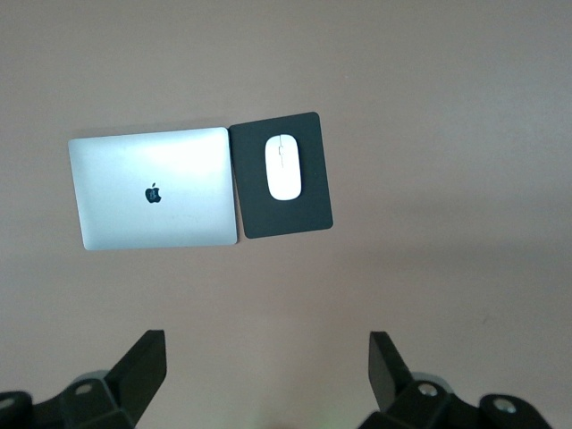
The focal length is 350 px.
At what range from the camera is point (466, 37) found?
0.567 meters

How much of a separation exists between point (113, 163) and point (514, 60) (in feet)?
2.347

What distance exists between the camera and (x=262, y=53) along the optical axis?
59.4cm

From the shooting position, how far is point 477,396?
656mm

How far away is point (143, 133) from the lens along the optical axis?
623 mm

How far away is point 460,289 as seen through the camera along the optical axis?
0.629 m

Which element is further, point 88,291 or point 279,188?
point 88,291

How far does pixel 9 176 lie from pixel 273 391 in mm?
663

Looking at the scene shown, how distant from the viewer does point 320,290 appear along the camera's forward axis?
64.9 centimetres

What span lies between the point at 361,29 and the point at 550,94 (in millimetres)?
331

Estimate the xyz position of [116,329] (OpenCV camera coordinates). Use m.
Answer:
(-0.347, 0.223, 0.692)

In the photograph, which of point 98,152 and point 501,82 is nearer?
point 501,82

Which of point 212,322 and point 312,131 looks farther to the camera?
point 212,322

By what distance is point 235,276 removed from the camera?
65.8 centimetres

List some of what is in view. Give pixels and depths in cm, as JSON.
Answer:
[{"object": "mat", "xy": [308, 210], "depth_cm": 62.8}]

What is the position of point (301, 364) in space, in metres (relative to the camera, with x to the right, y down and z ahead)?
(0.025, 0.284, 0.673)

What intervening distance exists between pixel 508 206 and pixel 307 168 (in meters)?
0.357

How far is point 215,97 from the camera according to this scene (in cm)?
61.1
